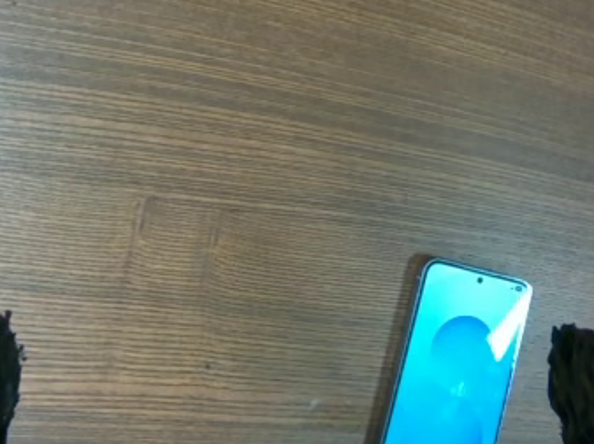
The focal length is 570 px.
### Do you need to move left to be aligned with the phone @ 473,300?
no

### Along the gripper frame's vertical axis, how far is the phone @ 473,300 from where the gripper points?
down 5.5 inches

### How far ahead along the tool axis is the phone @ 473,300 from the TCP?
around 6.9 inches

